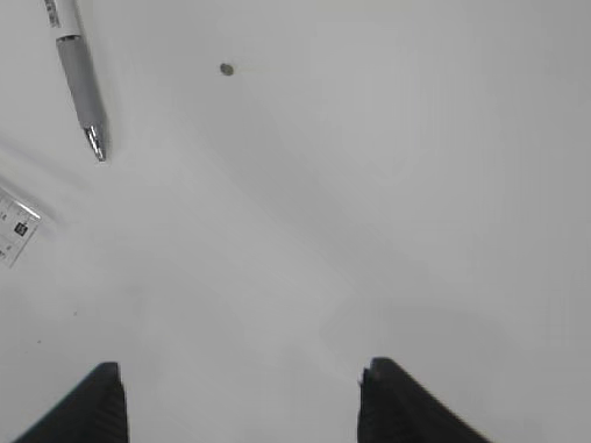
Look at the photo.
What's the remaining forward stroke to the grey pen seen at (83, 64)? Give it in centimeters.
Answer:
Counting only the direction the gripper points, the grey pen seen at (83, 64) is ahead of the jaw tips by 17.4 cm.
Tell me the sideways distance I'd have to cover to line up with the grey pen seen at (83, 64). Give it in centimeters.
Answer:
Measured left/right from the fingertips, the grey pen seen at (83, 64) sits 6.8 cm left.
